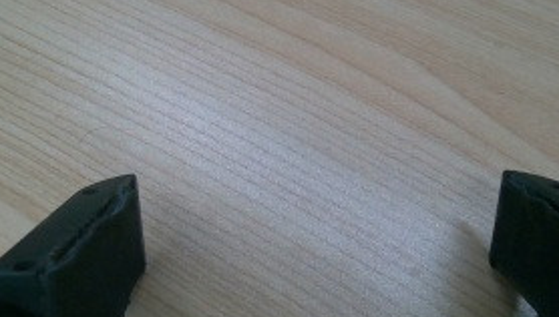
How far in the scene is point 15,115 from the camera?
12.3 cm

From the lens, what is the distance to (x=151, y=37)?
13.7cm

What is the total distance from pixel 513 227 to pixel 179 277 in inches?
2.81

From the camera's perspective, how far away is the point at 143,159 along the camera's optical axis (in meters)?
0.12

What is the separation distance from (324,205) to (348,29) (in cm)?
6.1

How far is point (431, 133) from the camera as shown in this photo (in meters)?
0.12

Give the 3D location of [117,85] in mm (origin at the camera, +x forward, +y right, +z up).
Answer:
(128, -47, 21)

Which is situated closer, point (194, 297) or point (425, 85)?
point (194, 297)

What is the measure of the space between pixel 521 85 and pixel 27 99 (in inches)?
5.66

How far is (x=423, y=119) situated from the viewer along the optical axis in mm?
123

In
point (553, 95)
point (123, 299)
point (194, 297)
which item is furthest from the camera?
point (553, 95)

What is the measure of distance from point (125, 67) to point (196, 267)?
66 millimetres

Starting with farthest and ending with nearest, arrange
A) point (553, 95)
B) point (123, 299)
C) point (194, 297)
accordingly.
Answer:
point (553, 95)
point (194, 297)
point (123, 299)

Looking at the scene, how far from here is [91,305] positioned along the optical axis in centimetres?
6.6

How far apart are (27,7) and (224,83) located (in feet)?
0.24

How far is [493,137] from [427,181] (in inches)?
0.97

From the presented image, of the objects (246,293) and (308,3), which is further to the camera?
(308,3)

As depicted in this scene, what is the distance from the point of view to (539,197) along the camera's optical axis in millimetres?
75

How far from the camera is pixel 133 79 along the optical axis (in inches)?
5.07

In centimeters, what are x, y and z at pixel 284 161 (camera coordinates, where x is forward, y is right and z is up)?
(11.6, 0.1, -0.1)

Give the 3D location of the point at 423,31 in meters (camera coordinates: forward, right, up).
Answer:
(0.138, 0.045, 0.040)

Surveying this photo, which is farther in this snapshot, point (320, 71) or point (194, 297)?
point (320, 71)

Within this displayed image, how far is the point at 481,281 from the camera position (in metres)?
0.10
